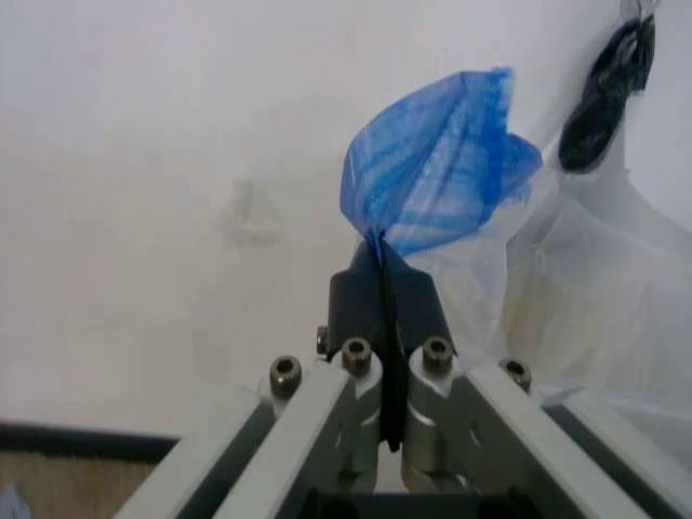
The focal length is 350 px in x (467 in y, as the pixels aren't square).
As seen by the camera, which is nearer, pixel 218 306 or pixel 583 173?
pixel 583 173

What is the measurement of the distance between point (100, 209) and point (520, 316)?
0.53m

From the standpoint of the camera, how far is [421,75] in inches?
13.79

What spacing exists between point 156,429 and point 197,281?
0.806 feet

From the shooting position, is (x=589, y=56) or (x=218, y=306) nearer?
(x=589, y=56)

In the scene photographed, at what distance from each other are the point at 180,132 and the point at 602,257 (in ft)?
1.75

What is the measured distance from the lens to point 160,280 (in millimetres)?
429

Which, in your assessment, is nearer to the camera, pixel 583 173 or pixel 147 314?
pixel 583 173

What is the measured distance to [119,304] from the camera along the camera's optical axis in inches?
17.28

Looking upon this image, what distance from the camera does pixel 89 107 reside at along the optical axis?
334mm

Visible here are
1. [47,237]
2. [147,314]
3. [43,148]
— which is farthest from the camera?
[147,314]

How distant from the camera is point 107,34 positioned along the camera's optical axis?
30.9cm

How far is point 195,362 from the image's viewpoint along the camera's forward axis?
495 millimetres

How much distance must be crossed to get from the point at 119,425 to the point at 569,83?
69.6cm

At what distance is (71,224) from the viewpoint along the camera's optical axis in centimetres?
38.5

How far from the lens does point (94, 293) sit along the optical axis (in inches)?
16.87

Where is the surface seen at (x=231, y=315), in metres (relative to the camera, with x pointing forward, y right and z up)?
(0.464, -0.149, -0.055)

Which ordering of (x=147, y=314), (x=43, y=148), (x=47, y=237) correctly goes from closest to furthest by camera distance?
(x=43, y=148)
(x=47, y=237)
(x=147, y=314)

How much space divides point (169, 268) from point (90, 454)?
13.11 inches

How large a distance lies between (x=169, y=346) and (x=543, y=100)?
1.680 feet

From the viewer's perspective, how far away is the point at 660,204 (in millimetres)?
443

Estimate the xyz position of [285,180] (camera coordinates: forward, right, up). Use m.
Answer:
(0.387, -0.064, 0.066)

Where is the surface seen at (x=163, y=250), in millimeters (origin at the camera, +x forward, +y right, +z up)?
(411, -213, 8)
